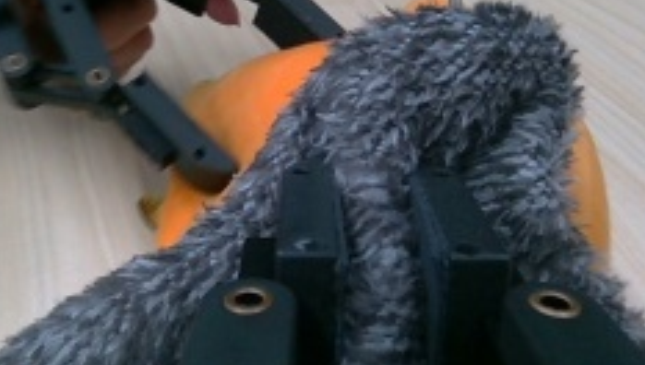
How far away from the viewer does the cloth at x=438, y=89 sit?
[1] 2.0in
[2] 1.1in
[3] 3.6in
[3]
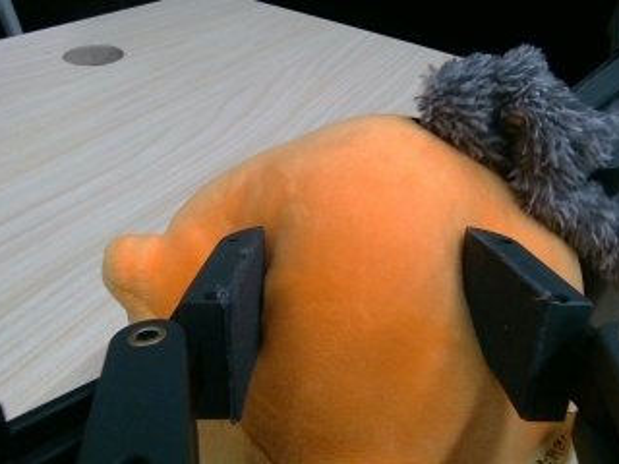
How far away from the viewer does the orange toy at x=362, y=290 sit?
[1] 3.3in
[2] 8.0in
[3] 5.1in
[1]
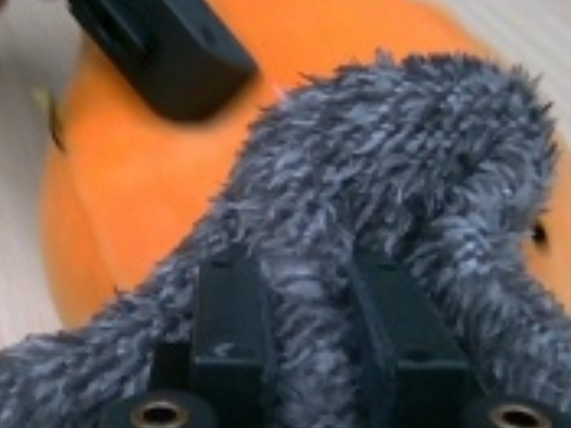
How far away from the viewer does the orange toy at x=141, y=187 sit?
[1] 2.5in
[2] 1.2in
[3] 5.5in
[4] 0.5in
[3]
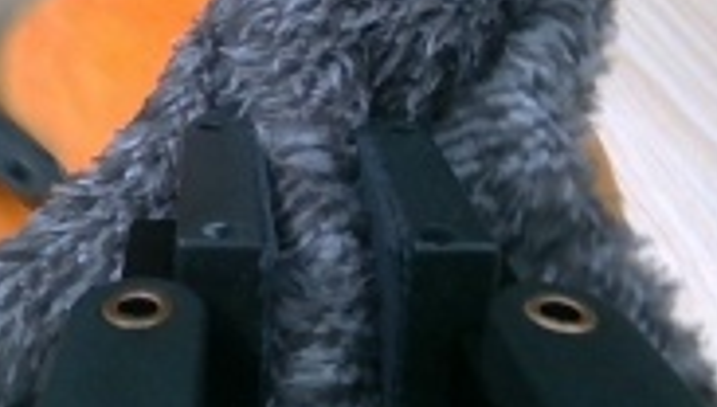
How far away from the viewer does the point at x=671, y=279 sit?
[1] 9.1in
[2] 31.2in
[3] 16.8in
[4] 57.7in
[1]
